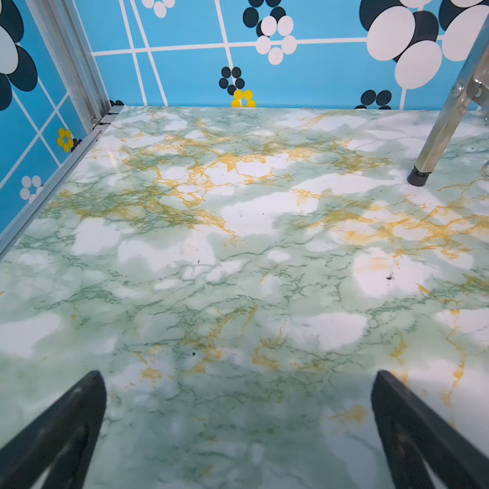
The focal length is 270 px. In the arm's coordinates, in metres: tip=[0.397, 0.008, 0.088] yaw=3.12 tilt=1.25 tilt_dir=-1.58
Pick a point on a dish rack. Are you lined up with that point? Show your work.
Dish rack: pixel (479, 85)
Going straight down, the gripper lands at: (238, 434)
Gap right in the picture ≈ 0.182 m
Gap up in the picture ≈ 0.180 m
Picture right, in the arm's axes = (cos(yaw), sin(yaw)) = (cos(3.12), sin(3.12)) = (-1.000, 0.022)
Picture up, in the arm's axes = (-sin(yaw), cos(yaw)) = (-0.022, -1.000)
Move = gap right × picture right + gap up × picture up = 0.182 × (-1.000, 0.022) + 0.180 × (-0.022, -1.000) = (-0.186, -0.176) m
Goal = tip + move = (0.397, 0.008) + (-0.186, -0.176) = (0.211, -0.168) m
Length of the move = √((-0.186)² + (-0.176)²) = 0.256 m
Lined up (within 0.02 m)? 0.256 ≥ 0.02, so no
